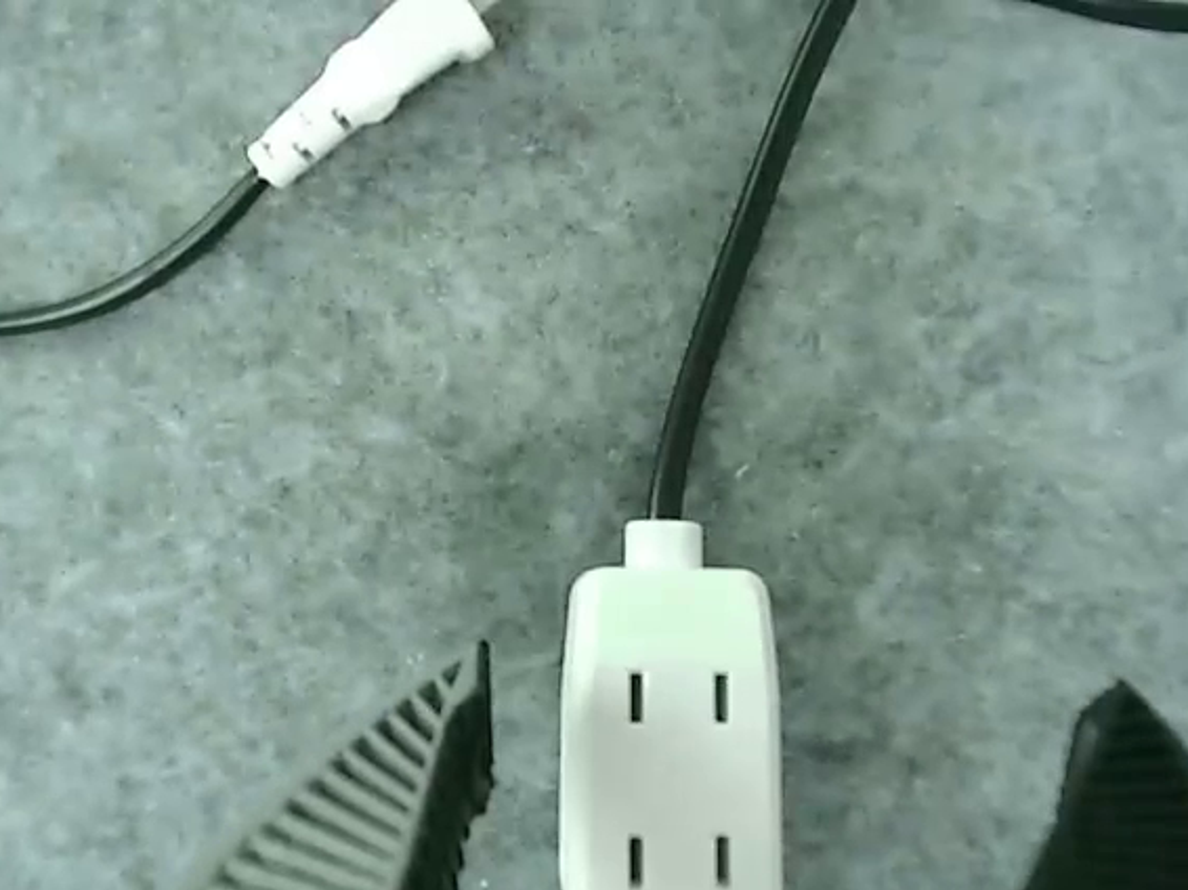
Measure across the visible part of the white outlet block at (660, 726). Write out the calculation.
Real size ≈ 2.8 cm
Edges: (561, 726), (779, 726)
Apparent size = 779 − 561 = 218 px
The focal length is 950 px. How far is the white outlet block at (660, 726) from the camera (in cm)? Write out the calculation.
Distance from the camera = focal length × real size ÷ apparent size = 950 × 2.8 ÷ 218 = 12.2 cm
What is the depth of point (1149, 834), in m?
0.079
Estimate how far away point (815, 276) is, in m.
0.145
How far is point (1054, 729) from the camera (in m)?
0.152
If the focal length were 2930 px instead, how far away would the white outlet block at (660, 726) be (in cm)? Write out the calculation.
Distance from the camera = focal length × real size ÷ apparent size = 2930 × 2.8 ÷ 218 = 37.6 cm
